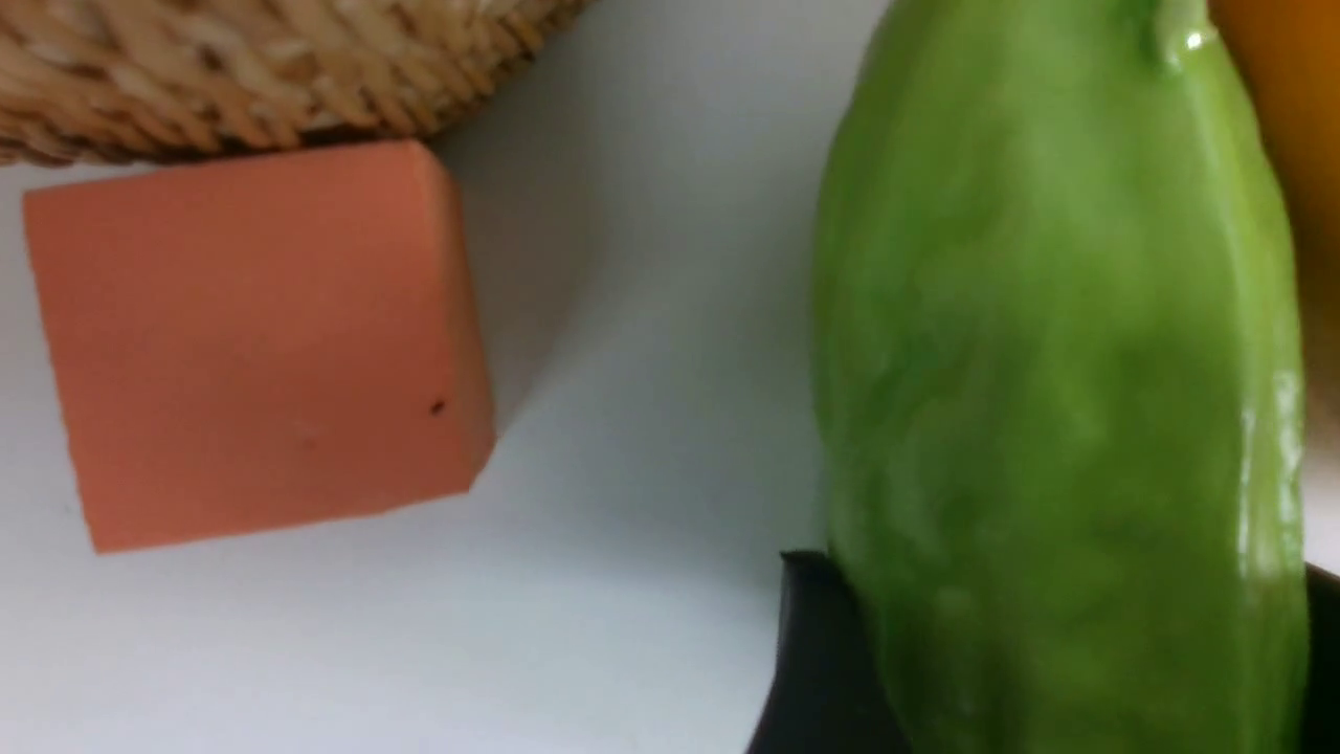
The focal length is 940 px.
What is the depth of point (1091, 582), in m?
0.082
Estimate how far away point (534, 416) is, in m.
0.126
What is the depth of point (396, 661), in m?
0.125
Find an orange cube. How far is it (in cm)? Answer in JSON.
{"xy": [263, 335], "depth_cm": 8.5}
